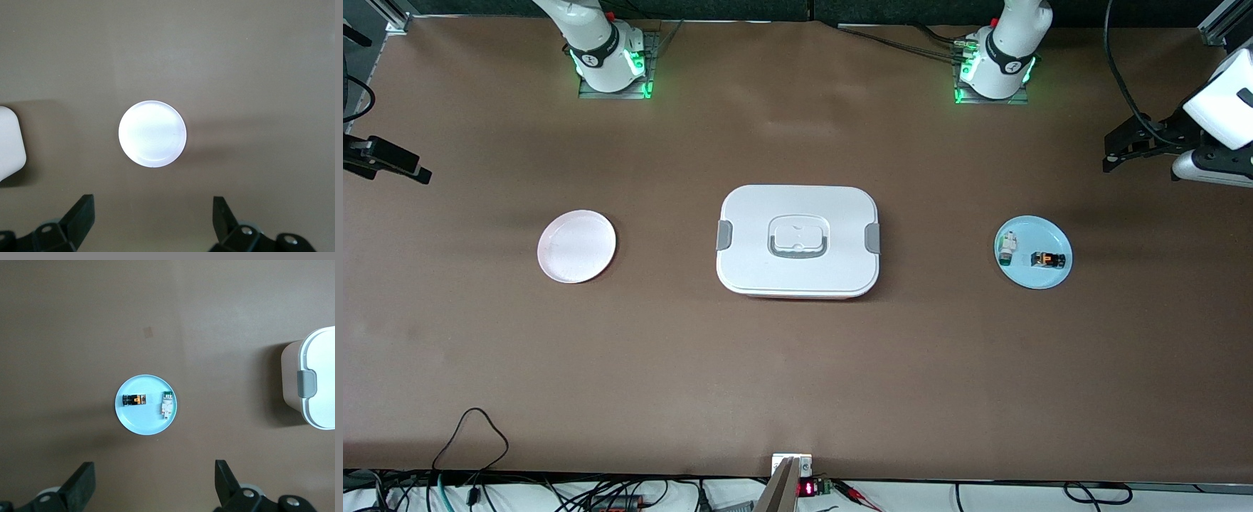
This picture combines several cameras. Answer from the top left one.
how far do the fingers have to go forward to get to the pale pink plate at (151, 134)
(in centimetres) 39.9
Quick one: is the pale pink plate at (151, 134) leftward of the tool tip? yes
